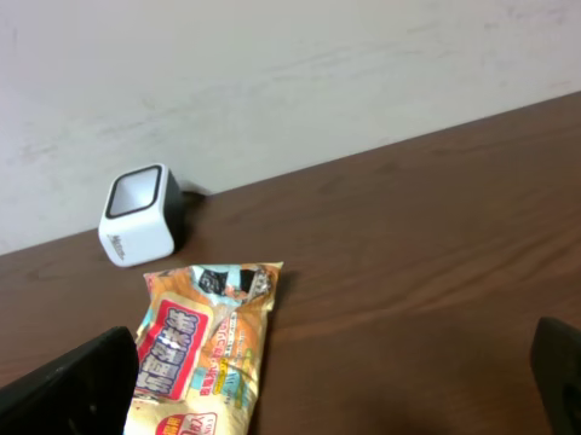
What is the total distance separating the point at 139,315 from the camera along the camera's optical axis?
1.378 feet

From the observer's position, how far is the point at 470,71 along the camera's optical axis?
528 millimetres

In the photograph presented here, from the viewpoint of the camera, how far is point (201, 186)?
0.628 meters

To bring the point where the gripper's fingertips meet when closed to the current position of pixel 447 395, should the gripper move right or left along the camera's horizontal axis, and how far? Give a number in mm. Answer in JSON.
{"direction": "right", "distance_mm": 90}

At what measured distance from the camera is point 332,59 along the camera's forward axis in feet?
1.730

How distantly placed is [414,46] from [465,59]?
7.6 centimetres

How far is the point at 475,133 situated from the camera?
0.524 m

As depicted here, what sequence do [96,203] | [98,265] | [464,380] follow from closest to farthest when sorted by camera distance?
[464,380]
[98,265]
[96,203]

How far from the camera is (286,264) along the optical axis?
0.411m

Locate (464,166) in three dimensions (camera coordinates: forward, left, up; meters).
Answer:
(0.462, -0.212, 0.063)

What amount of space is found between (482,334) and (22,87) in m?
0.634

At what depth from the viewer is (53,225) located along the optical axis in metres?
0.669

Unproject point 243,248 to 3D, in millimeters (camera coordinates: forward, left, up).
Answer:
(465, 53, -36)

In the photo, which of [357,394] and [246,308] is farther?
[246,308]

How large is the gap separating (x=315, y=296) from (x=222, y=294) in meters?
0.083

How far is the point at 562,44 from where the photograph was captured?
19.94 inches

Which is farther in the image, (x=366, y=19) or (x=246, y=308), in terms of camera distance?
(x=366, y=19)

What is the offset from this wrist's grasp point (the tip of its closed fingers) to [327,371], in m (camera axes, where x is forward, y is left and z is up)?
(0.189, -0.019, -0.078)

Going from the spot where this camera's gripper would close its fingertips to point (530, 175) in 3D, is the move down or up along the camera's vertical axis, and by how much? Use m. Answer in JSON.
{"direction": "up", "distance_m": 0.079}

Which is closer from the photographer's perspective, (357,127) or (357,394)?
(357,394)

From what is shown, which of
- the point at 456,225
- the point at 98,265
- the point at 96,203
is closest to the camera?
the point at 456,225

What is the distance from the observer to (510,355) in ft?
0.800

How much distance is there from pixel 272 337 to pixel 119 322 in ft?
0.606

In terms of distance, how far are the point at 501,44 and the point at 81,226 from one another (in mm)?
694

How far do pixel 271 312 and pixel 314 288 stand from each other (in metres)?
0.044

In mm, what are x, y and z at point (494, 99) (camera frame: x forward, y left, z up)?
(546, -298, 172)

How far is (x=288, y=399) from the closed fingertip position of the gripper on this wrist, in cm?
20.4
